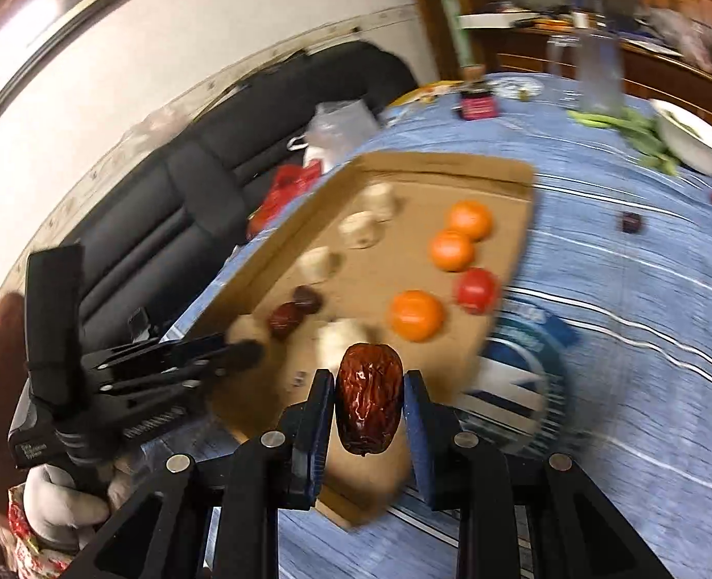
1. How far is pixel [445, 158] from where the picture was taken? (Unit: centimeters)
29.3 centimeters
2. Is pixel [166, 253] nearer the camera than pixel [244, 255] is? Reply YES or NO.
NO
3. In this photo, does pixel [609, 218] lie less than 10 centimeters from the point the shot was taken from? Reply YES or NO.
NO
4. Would pixel [308, 50] be farther from the viewpoint than pixel [599, 435]? Reply YES or NO.
YES
5. I'd like the distance from the camera to pixel [430, 317]. (Unit: centimeters)
19.2 centimeters
6. Distance of pixel [308, 50] relative to pixel [609, 218]? (Unit: centimeters)
134.6 centimeters
